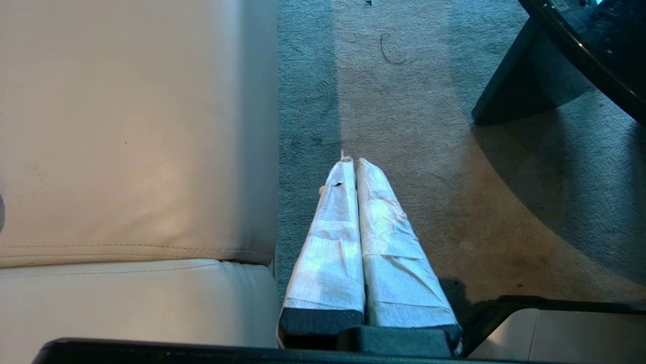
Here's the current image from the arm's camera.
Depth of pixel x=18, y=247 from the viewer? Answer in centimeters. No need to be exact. roughly 24 centimeters
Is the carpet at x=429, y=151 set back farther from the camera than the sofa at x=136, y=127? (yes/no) yes
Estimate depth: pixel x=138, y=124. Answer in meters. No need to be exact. roughly 0.26 meters
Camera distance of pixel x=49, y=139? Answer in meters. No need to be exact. roughly 0.26 meters
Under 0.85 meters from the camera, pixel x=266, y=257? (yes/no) yes
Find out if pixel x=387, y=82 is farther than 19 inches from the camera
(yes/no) yes
